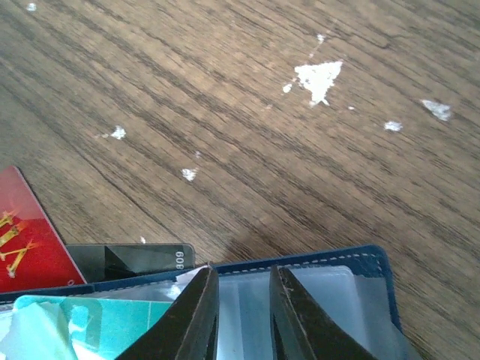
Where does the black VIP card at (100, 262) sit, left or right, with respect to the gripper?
Left!

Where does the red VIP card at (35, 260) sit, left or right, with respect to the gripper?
Left!

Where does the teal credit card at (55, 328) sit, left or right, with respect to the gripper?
Left!

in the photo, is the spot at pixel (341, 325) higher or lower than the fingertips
The spot at pixel (341, 325) is lower in the photo.

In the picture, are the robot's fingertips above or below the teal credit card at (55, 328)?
In the picture, the robot's fingertips are above the teal credit card at (55, 328).

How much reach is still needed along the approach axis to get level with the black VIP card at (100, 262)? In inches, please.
Close to 0.6 in.

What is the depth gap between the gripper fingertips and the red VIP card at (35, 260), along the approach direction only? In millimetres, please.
Estimated 17 mm.

